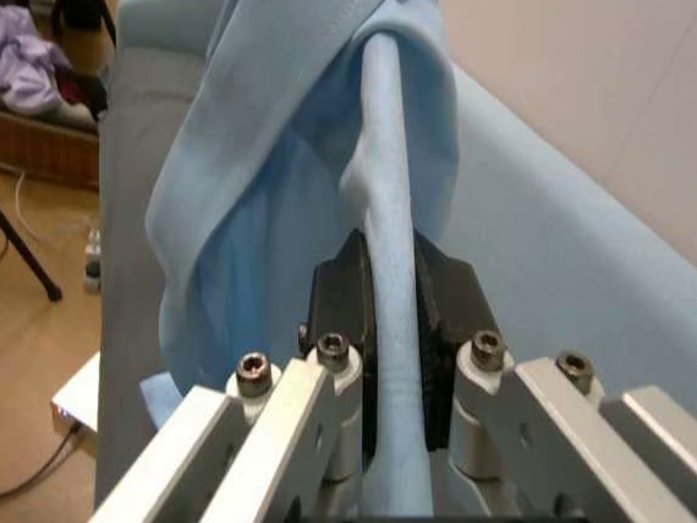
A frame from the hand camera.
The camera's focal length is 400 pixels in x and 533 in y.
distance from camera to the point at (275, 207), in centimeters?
17 centimeters.

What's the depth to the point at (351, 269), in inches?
5 inches.

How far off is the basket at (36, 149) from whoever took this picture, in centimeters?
122 centimeters.

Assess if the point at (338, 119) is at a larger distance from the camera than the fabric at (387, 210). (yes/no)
Yes.

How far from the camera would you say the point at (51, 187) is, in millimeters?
1290 millimeters.

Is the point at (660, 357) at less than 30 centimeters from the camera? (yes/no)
No.

